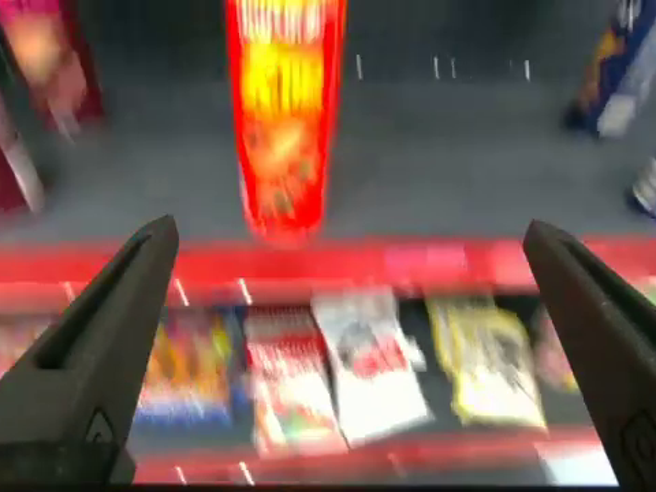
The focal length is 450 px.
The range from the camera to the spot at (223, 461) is 0.619 metres.
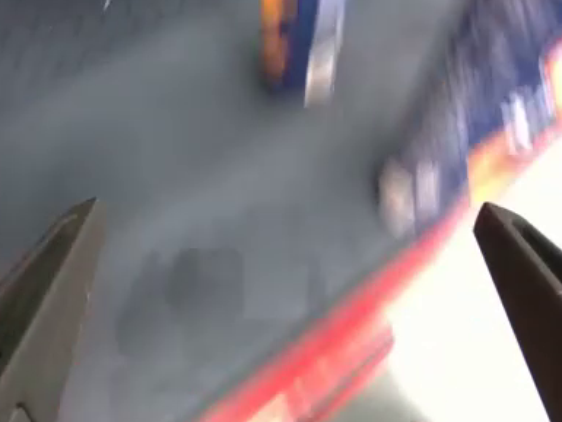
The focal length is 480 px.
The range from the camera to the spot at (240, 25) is 0.464 metres.
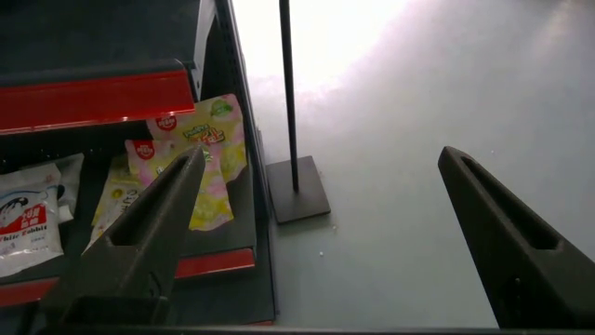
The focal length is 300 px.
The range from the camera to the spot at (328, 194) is 1.177 metres.
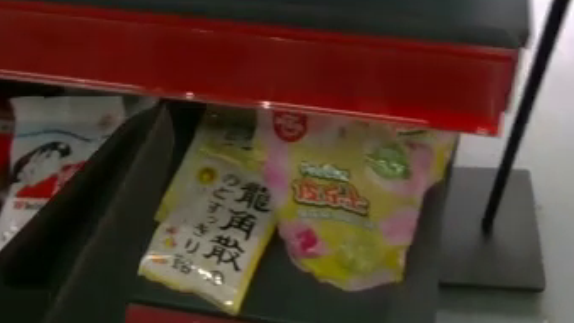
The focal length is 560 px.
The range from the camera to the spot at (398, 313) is 0.576 metres.
